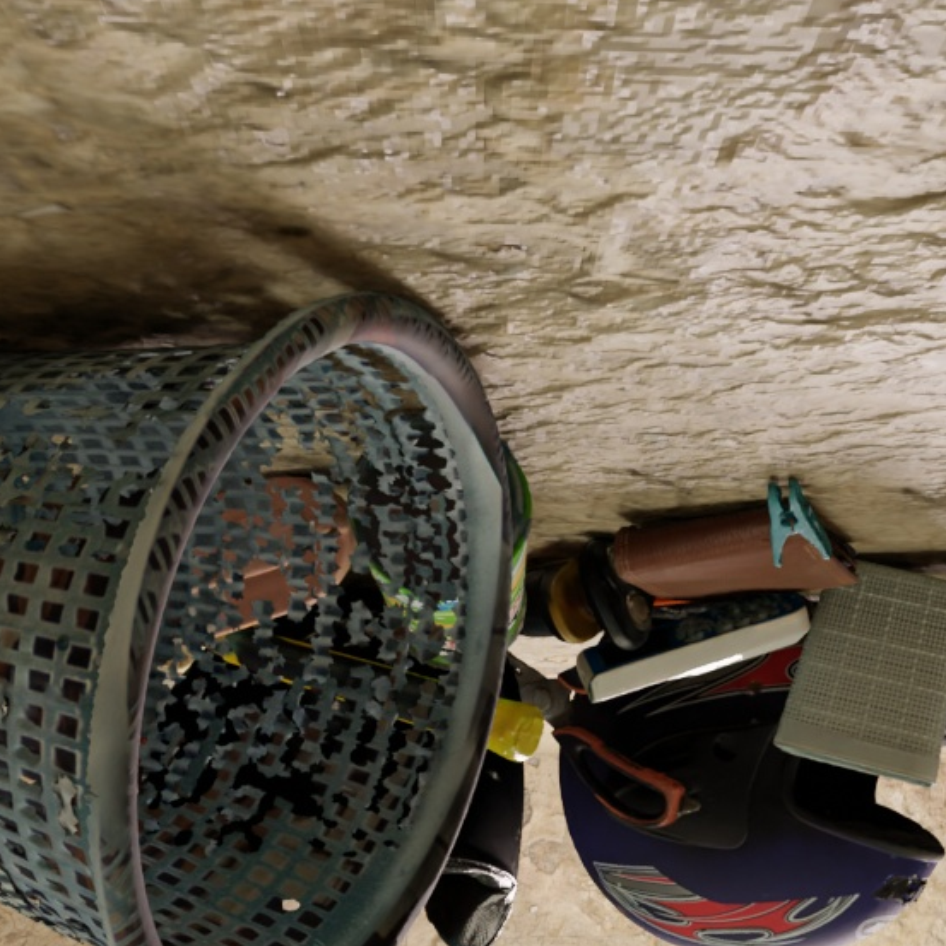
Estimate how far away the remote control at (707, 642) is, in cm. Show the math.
Opposite edges: (575, 670), (808, 608)
True size parallel to the image plane: about 13.0 cm
Size in pixels = sqrt((808 - 575)^2 + (670 - 608)^2) = 241 px
Focal length: about 1570 px
Distance from the camera = focal length * true size / size in pixels = 1570 * 13.0 / 241 = 84.7 cm
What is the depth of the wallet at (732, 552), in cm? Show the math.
Opposite edges: (616, 575), (852, 561)
True size parallel to the image plane: about 11.9 cm
Size in pixels = sqrt((852 - 616)^2 + (575 - 561)^2) = 236 px
Distance from the camera = focal length * true size / size in pixels = 1570 * 11.9 / 236 = 79.2 cm
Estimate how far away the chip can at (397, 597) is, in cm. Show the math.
Opposite edges: (390, 604), (526, 474)
True size parallel to the image plane: about 8.3 cm
Size in pixels = sqrt((526 - 390)^2 + (604 - 474)^2) = 188 px
Distance from the camera = focal length * true size / size in pixels = 1570 * 8.3 / 188 = 69.3 cm
